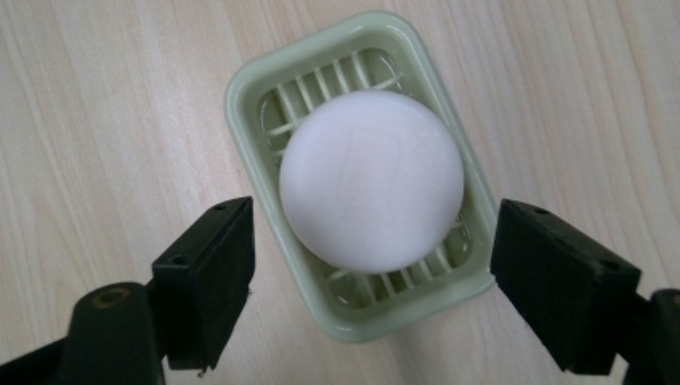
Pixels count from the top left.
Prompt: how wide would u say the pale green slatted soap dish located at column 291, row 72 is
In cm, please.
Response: Roughly 8.4 centimeters.

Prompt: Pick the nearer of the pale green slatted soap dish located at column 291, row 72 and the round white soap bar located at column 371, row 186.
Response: The round white soap bar.

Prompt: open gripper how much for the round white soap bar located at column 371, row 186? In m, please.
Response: Roughly 0.061 meters.

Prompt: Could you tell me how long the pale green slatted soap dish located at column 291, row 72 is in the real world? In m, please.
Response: Roughly 0.119 meters.

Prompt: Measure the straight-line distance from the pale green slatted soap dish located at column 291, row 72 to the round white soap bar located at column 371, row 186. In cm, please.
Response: Roughly 6.4 centimeters.

